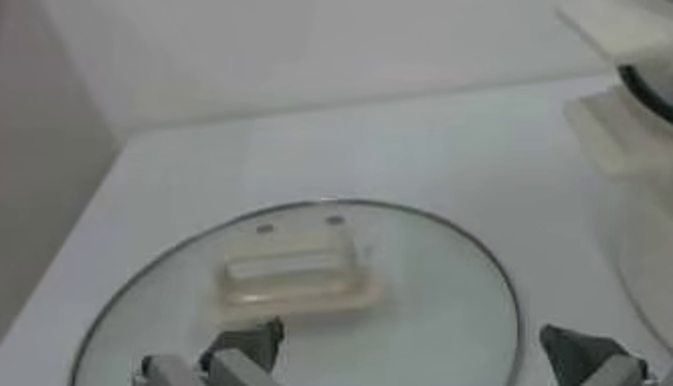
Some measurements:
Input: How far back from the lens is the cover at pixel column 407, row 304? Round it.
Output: around 44 cm
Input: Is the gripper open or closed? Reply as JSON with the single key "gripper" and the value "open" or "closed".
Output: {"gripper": "open"}
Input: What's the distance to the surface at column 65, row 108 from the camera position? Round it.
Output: around 73 cm
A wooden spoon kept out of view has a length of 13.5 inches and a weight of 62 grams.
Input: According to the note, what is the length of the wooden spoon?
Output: 13.5 inches
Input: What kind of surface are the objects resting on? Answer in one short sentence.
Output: They are resting on a plain white surface.
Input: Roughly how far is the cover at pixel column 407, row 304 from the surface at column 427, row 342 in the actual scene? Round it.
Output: around 4 cm
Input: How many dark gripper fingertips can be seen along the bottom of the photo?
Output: Two fingertips
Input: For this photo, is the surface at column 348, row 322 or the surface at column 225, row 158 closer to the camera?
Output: the surface at column 348, row 322
